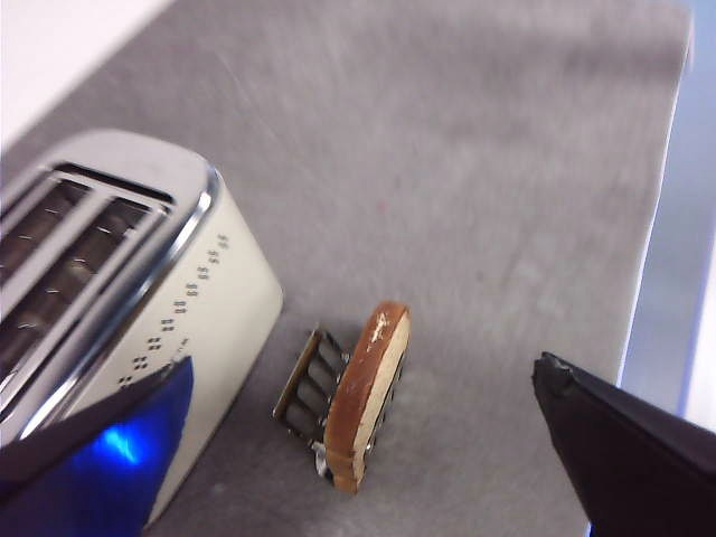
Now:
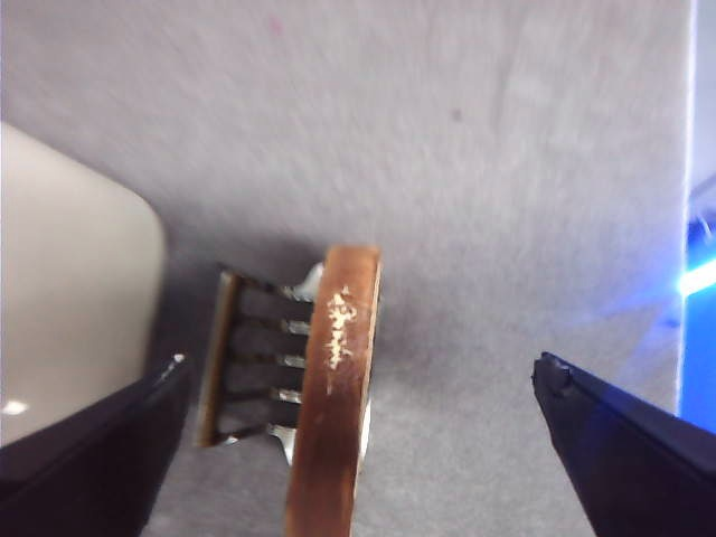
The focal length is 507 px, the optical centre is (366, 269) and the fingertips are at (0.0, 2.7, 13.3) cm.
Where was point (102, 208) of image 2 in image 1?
[256, 275]
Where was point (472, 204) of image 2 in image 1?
[478, 330]
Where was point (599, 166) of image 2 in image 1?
[566, 325]
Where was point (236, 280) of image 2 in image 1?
[321, 333]
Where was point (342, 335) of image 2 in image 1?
[380, 330]
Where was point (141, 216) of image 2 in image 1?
[277, 286]
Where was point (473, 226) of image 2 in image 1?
[476, 344]
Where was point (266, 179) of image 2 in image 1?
[352, 287]
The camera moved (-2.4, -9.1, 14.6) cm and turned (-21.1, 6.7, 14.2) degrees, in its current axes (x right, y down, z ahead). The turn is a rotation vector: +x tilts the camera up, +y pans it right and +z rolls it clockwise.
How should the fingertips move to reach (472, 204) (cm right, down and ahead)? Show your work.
In image 1: (478, 330)
Lens distortion: small
Without the rotation = (478, 330) rotated by (21.1, -6.7, -14.2) degrees = (408, 120)
Disparity in y = 120 - 204 = -84 px
Pixels from centre = 120 - 269 = -149 px
Depth = (focal length · move down - pixels from centre · move ahead) / disparity = (507 · (-9.1) - (-149) · 14.6) / (-84) = (-4613.7 - (-2175.4)) / (-84) = -2438.3 / (-84) = 29.0 cm
Right of the camera = (x - centre x) · depth / focal length = (472 - 366) · 29.0 / 507 = 6.1 cm
Down from the camera = (y - centre y) · depth / focal length = (204 - 269) · 29.0 / 507 = -3.7 cm
Offset = (right, down, depth) - fingertips = (6.1, -3.7, 29.0) - (0.0, 2.7, 13.3) = (6.1, -6.4, 15.7) cm
Would closing now pinch that exact spot? no
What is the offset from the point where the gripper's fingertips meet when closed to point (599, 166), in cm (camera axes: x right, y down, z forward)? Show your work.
In image 1: (566, 325)
Lens distortion: small
Without the rotation = (566, 325) rotated by (21.1, -6.7, -14.2) degrees = (492, 94)
Disparity in x = 492 - 599 = -107 px
Pixels from centre = 492 - 366 = 126 px
Depth = (focal length · move right - pixels from centre · move ahead) / disparity = (507 · (-2.4) - 126 · 14.6) / (-107) = (-1216.8 - 1839.6) / (-107) = -3056.4 / (-107) = 28.6 cm
Right of the camera = (x - centre x) · depth / focal length = (599 - 366) · 28.6 / 507 = 13.1 cm
Down from the camera = (y - centre y) · depth / focal length = (166 - 269) · 28.6 / 507 = -5.8 cm
Offset = (right, down, depth) - fingertips = (13.1, -5.8, 28.6) - (0.0, 2.7, 13.3) = (13.1, -8.5, 15.3) cm
Would closing now pinch that exact spot? no
